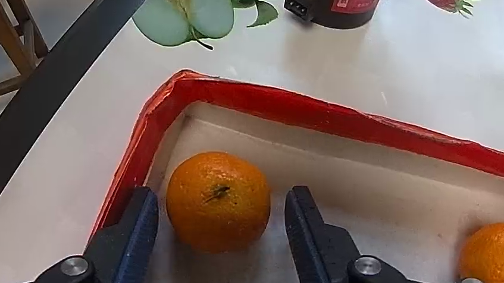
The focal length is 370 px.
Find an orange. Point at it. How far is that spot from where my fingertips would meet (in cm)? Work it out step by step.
Where the fingertips would meet: at (219, 197), depth ≈ 13.1 cm
Orange: at (216, 195), depth ≈ 10.9 cm
Ahead = object depth − fingertip depth = 10.9 − 13.1 = -2.2 cm
Right of the fingertips ≈ -0.1 cm
Down from the fingertips ≈ -0.6 cm
Distance = √(ahead² + right² + down²) = √((-2.2)² + (-0.1)² + (-0.6)²) = 2.3 cm
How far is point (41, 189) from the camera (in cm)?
11.8
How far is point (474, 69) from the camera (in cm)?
18.2
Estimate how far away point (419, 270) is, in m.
0.121
